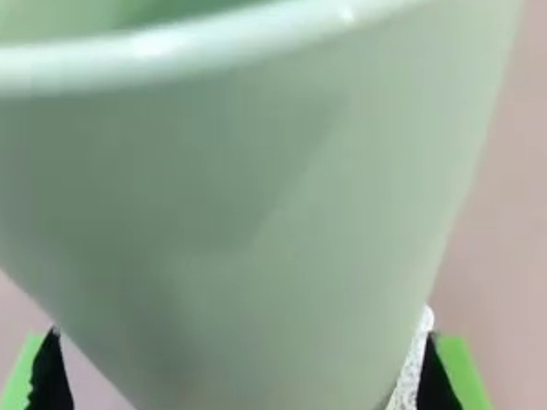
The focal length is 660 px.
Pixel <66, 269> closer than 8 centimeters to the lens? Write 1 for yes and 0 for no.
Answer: 1
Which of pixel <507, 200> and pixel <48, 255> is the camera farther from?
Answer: Pixel <507, 200>.
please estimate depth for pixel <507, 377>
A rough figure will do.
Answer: Approx. 19 centimeters.
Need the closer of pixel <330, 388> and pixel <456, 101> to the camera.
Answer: Pixel <456, 101>.
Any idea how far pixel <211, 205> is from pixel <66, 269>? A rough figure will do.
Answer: Approx. 2 centimeters.
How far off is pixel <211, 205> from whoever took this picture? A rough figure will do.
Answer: Approx. 6 centimeters.
